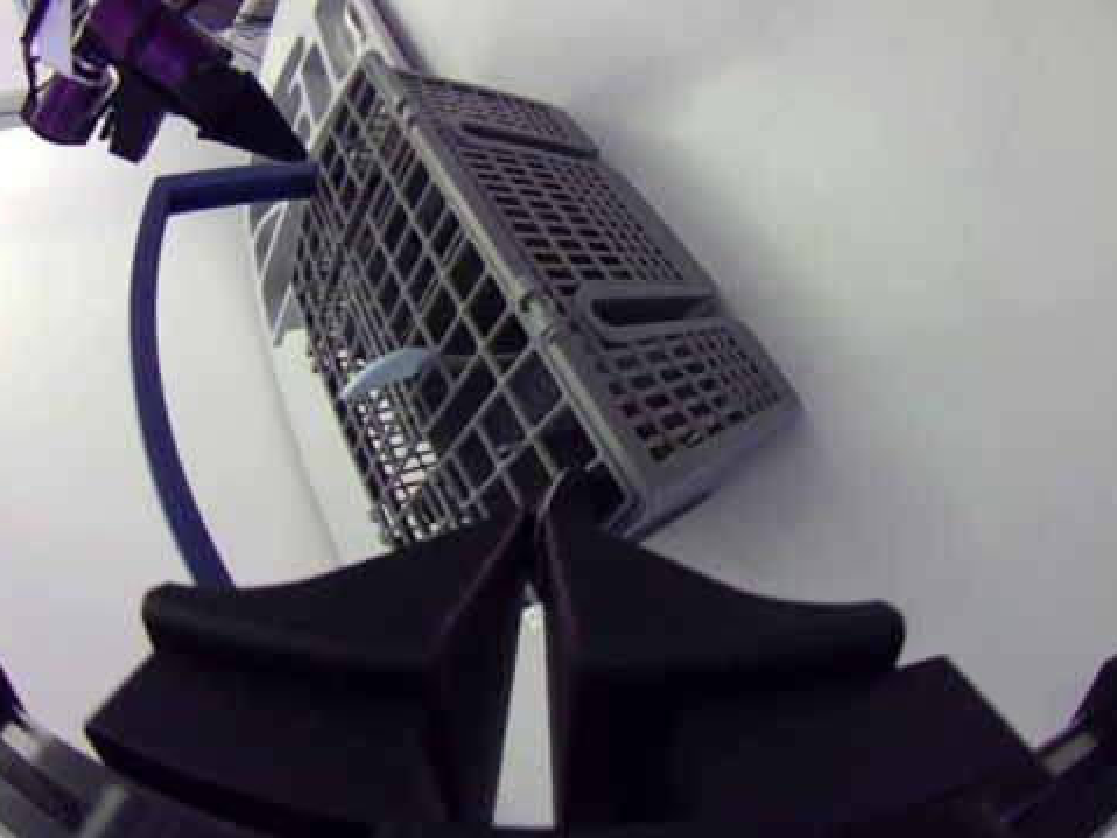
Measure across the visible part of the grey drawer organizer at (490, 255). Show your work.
True span: about 17.3 cm
Opposite edges: (345, 433), (635, 194)
Span in pixels = sqrt((635 - 345)^2 + (433 - 194)^2) = 376 px
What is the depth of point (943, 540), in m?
0.162
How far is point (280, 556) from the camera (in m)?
0.624
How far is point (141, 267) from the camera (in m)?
0.151
